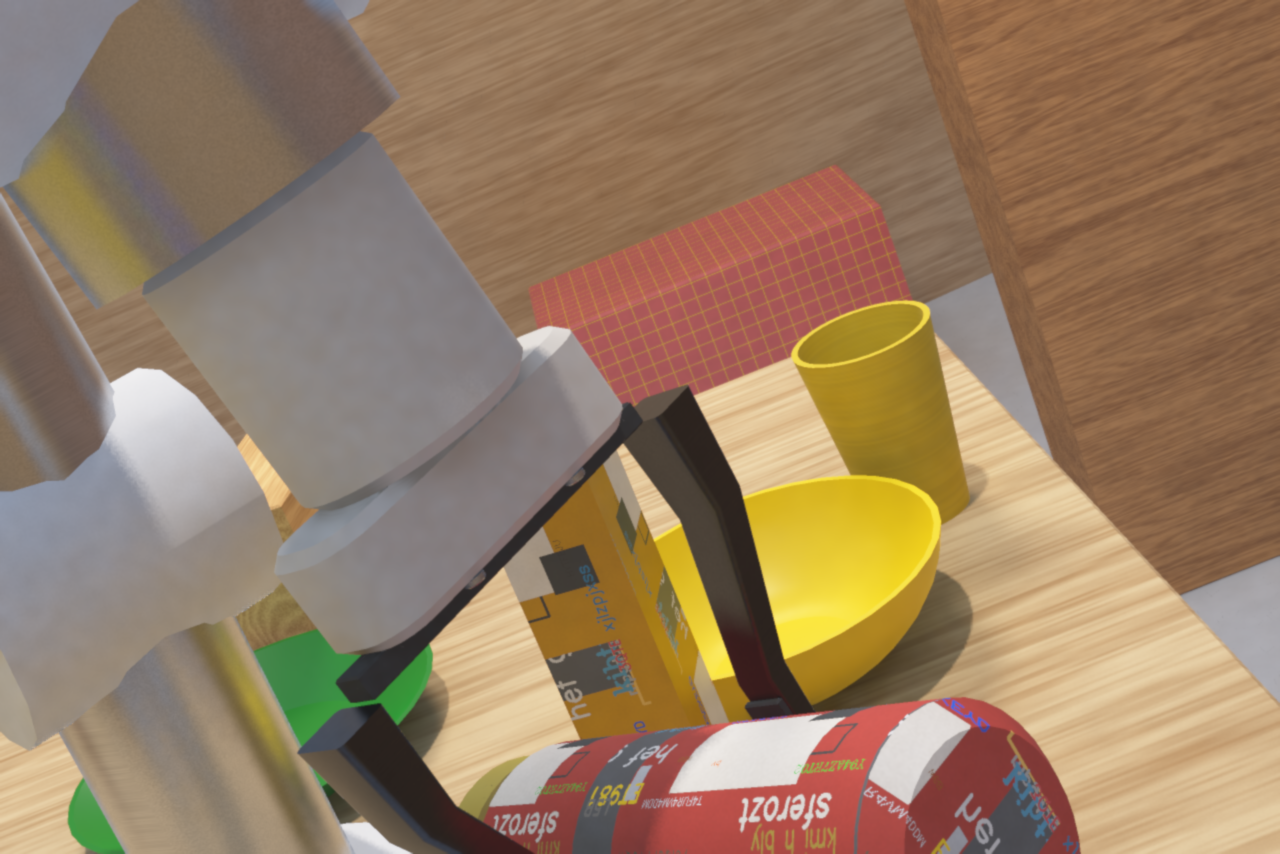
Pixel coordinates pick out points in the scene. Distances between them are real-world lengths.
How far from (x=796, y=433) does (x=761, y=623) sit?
63.6 centimetres

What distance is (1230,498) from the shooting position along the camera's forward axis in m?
2.502

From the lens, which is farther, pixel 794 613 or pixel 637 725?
pixel 794 613

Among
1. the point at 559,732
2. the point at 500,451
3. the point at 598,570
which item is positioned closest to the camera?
the point at 500,451

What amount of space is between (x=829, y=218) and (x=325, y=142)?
2.886 m

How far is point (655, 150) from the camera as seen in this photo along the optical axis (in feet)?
12.029

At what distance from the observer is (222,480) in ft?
2.147

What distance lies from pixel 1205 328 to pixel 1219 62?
13.00 inches

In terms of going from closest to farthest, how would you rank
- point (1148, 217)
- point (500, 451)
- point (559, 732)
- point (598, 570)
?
point (500, 451) → point (598, 570) → point (559, 732) → point (1148, 217)

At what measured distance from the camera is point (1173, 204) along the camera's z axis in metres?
2.365

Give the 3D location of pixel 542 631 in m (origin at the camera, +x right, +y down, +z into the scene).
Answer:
(-0.033, 0.070, 0.660)

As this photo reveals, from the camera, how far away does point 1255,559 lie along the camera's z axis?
8.317 feet

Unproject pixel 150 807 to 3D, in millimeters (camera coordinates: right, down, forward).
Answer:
(-169, 131, 669)

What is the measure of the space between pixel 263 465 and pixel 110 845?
24.9 centimetres

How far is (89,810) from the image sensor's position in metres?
0.909

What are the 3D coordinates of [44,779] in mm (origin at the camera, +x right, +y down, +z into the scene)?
(-311, 184, 1014)

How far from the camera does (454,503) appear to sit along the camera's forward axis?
37.6cm

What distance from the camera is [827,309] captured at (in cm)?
322.1

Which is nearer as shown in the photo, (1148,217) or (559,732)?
(559,732)

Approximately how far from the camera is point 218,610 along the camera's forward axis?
26.33 inches

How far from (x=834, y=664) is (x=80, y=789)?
1.287 ft

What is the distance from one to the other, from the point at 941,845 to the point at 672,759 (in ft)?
0.237
